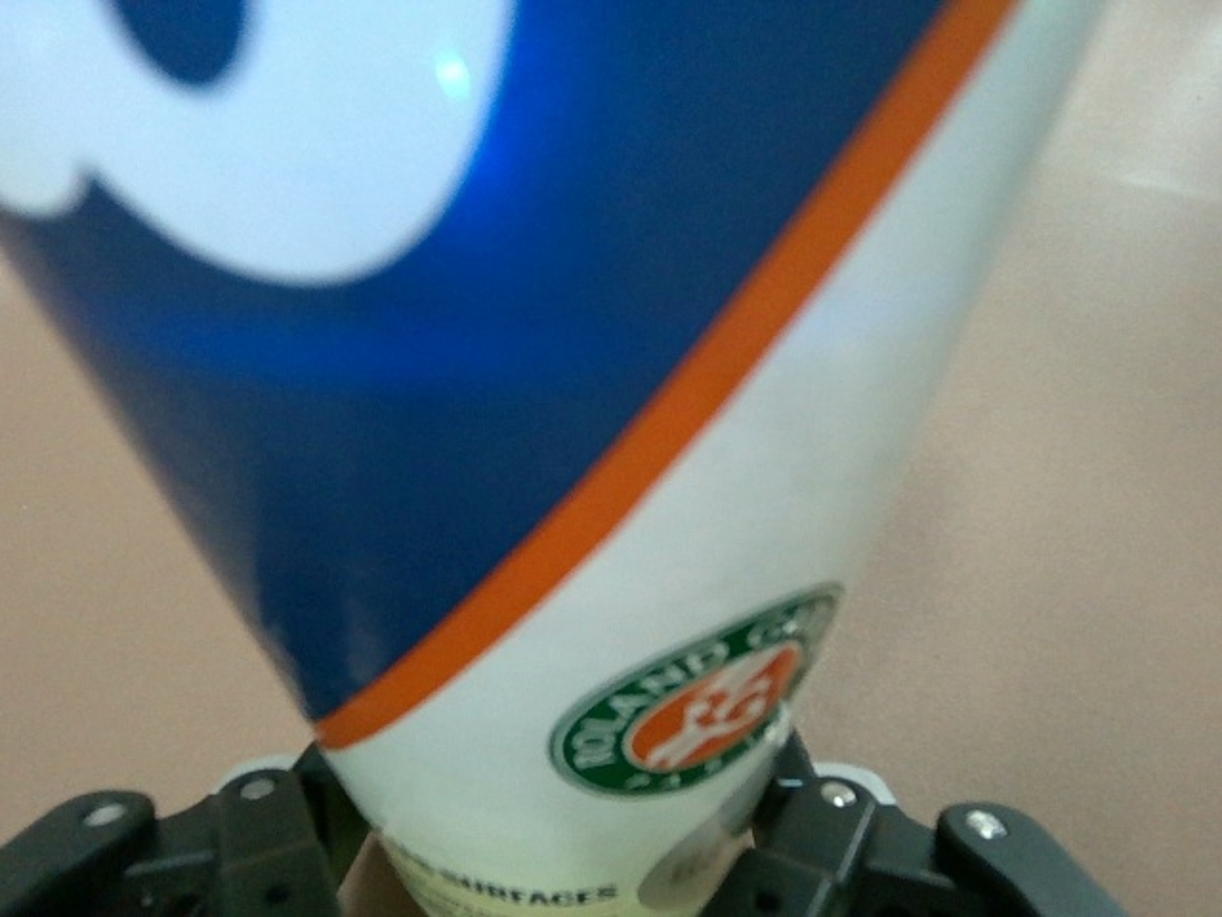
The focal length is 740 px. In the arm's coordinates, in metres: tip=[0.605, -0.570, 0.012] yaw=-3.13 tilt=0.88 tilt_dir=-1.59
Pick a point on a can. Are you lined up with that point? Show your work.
Can: pixel (631, 480)
Spot straight below the gripper: (571, 767)
Error right in the picture ≈ 0.010 m
Error up in the picture ≈ -0.028 m (measured in the arm's xy plane; from this camera angle, the point appears above the landing spot)
Picture right, in the arm's axes = (cos(yaw), sin(yaw)) = (cos(-3.13), sin(-3.13)) = (-1.000, -0.012)
Picture up, in the arm's axes = (-sin(yaw), cos(yaw)) = (0.012, -1.000)
Move = error right × picture right + error up × picture up = 0.010 × (-1.000, -0.012) + (-0.028) × (0.012, -1.000) = (-0.010, 0.028) m
Goal = tip + move = (0.605, -0.570) + (-0.010, 0.028) = (0.595, -0.542) m
Distance to move = √((-0.010)² + 0.028²) = 0.030 m
Lined up (within 0.02 m)? 0.030 ≥ 0.02, so no
